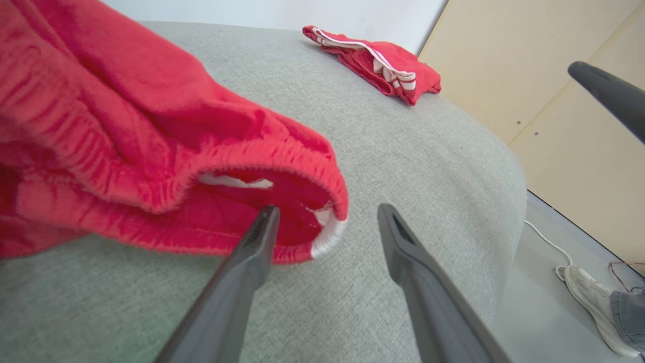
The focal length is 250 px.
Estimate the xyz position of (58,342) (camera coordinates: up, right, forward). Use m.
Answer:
(-0.058, -0.091, 0.079)

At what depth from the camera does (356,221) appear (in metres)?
0.168

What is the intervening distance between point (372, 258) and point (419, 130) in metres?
0.198

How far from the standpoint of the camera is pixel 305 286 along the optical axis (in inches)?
4.97

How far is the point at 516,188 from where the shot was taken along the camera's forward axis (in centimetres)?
29.8

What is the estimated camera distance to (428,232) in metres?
0.187

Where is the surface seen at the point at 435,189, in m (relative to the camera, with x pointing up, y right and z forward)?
(-0.015, 0.104, 0.229)

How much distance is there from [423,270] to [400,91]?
290 millimetres

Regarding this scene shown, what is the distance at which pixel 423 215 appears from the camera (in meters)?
0.198

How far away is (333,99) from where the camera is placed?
273mm

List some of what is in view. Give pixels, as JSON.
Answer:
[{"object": "garment", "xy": [126, 126]}]

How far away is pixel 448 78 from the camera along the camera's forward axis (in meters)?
1.376

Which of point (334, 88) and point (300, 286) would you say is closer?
point (300, 286)

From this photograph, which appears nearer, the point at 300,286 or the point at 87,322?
the point at 87,322

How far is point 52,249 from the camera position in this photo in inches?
3.77

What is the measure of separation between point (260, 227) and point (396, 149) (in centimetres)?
19.4

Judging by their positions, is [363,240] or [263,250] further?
[363,240]

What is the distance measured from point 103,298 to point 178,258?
0.029m
